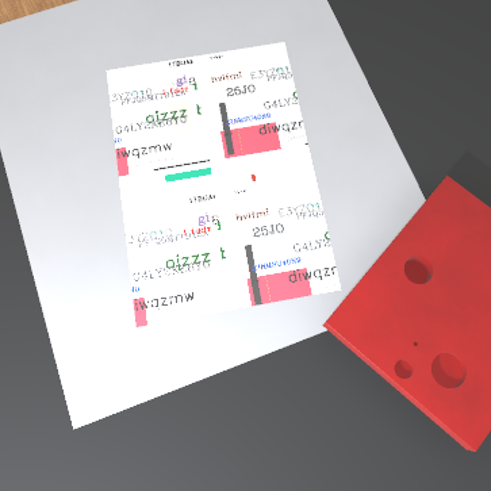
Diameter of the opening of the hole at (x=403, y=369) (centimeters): 2
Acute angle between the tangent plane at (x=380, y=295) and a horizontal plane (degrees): 0
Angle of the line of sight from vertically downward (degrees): 14
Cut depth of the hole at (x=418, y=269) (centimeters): 2
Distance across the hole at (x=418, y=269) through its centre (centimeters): 3
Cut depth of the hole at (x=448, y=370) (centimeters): 1
